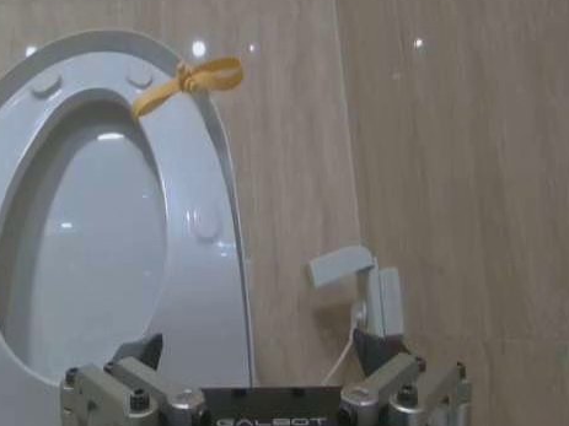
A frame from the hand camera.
please estimate depth for the lid seen at 94,228
[metres] Number only.
0.499
Which is further off, the point at 461,319 or the point at 237,286?
point at 461,319
Please compute the straight-line distance between the point at 540,225 and the lid seen at 94,228. [metres] Number only.
0.505
